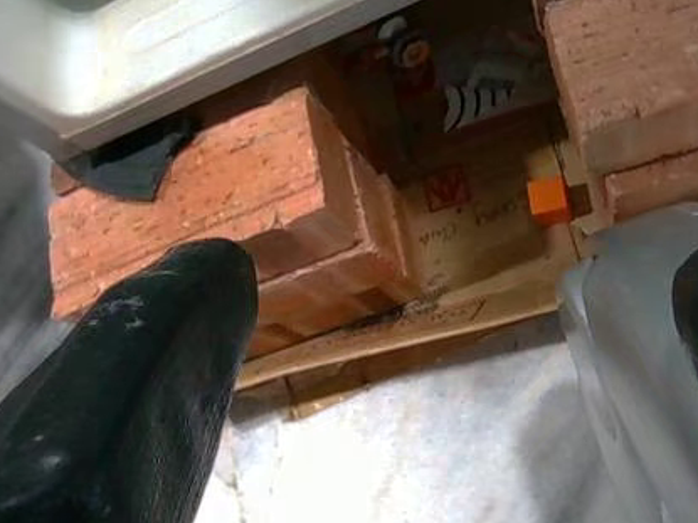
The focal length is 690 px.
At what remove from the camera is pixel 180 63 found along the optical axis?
414mm

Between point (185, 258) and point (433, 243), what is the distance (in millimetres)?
492

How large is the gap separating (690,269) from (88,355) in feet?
0.26

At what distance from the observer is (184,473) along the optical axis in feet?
0.26

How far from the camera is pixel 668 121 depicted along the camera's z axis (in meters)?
0.34

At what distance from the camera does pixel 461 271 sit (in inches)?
21.81

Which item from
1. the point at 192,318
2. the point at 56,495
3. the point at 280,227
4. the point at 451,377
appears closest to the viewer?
the point at 56,495

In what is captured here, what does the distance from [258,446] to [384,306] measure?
152 mm

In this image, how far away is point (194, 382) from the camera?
0.263ft

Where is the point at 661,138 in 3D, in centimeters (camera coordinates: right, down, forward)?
(17.0, -6.7, 35.6)

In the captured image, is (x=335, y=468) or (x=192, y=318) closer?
(x=192, y=318)

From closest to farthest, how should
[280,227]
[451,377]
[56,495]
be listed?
1. [56,495]
2. [280,227]
3. [451,377]

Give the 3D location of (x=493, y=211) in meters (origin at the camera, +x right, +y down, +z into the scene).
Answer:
(0.120, -0.042, 0.563)

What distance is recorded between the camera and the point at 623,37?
0.35 meters

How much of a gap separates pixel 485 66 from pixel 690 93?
299mm

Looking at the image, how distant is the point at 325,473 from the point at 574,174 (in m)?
0.31

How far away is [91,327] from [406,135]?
0.57 meters

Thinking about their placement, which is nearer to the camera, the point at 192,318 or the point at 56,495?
the point at 56,495

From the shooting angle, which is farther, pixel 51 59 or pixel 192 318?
pixel 51 59

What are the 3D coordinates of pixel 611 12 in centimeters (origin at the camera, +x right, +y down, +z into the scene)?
(14.2, -13.5, 35.5)

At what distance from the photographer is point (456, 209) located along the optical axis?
578 mm

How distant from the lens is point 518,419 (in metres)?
0.49

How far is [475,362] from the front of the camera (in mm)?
516
